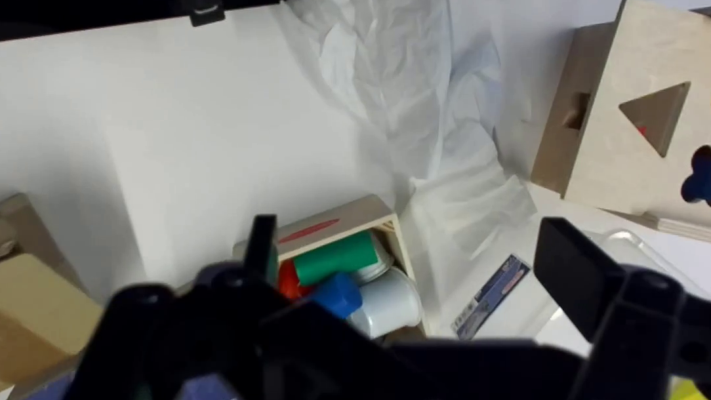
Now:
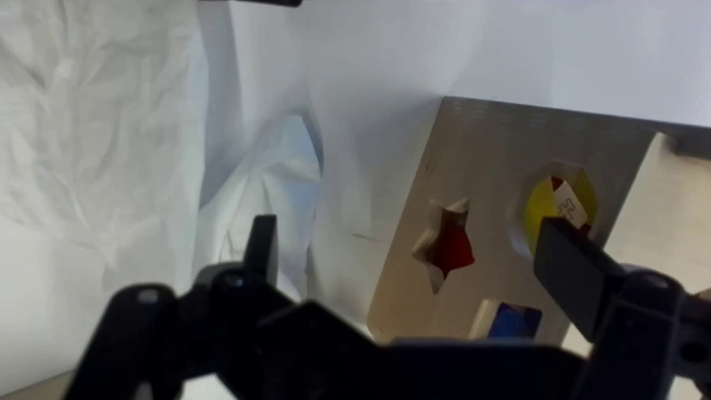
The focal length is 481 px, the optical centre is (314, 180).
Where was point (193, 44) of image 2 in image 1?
[442, 2]
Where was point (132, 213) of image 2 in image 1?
[414, 91]
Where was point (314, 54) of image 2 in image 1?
[494, 7]
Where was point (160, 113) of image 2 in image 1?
[427, 39]
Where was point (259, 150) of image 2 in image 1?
[467, 64]
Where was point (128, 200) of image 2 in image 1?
[412, 84]
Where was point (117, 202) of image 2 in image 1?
[406, 87]
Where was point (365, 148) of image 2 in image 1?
[526, 63]
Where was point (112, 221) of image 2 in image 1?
[402, 98]
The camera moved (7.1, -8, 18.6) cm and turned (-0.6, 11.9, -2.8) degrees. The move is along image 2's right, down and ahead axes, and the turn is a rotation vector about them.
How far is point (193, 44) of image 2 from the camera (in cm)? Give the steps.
Match in image 1: (442, 2)
Lens distortion: small
Without the rotation = (442, 2) rotated by (0.6, -11.9, 2.8) degrees = (348, 6)
Shift in x = 348 - 193 = 155 px
Pixels from centre = 348 - 314 = 34 px
Depth = (focal length * move right - pixels from centre * move ahead) / shift = (481 * 7.1 - 34 * 18.6) / 155 = (3415.1 - 632.4) / 155 = 2782.7 / 155 = 18.0 cm
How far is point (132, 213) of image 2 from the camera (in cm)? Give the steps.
Match in image 1: (414, 91)
Lens distortion: small
Without the rotation = (414, 91) rotated by (0.6, -11.9, 2.8) degrees = (317, 90)
Shift in x = 317 - 132 = 185 px
Pixels from centre = 317 - 314 = 3 px
Depth = (focal length * move right - pixels from centre * move ahead) / shift = (481 * 7.1 - 3 * 18.6) / 185 = (3415.1 - 55.8) / 185 = 3359.3 / 185 = 18.2 cm
